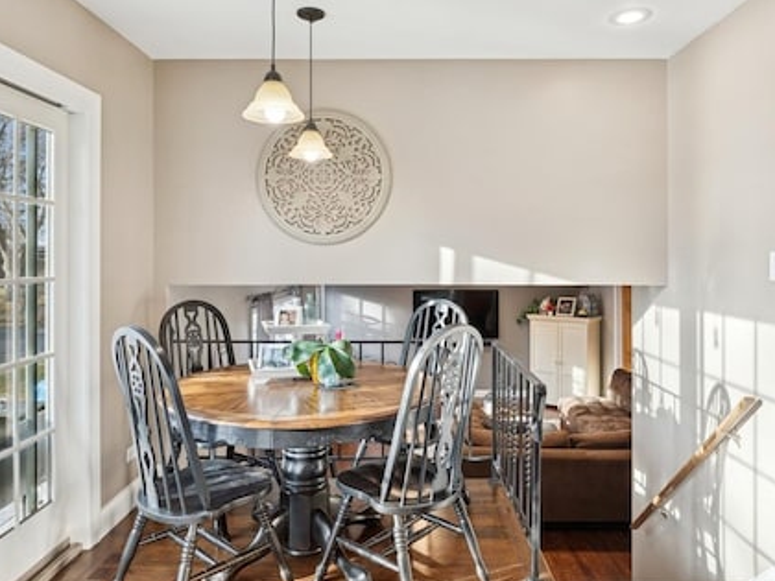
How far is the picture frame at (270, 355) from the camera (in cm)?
283.2
